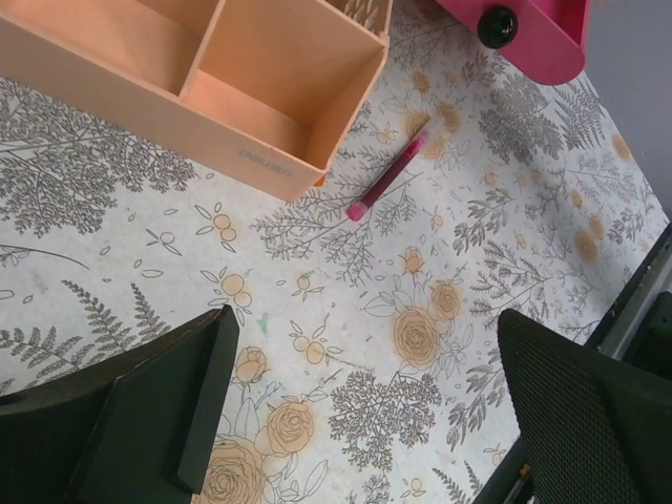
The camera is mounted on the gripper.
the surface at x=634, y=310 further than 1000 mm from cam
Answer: Nope.
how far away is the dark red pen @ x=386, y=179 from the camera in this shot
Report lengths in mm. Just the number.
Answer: 323
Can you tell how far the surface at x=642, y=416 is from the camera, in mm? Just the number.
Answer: 66
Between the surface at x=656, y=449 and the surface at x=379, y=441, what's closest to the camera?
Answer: surface at x=656, y=449
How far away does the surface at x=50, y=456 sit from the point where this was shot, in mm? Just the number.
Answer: 67
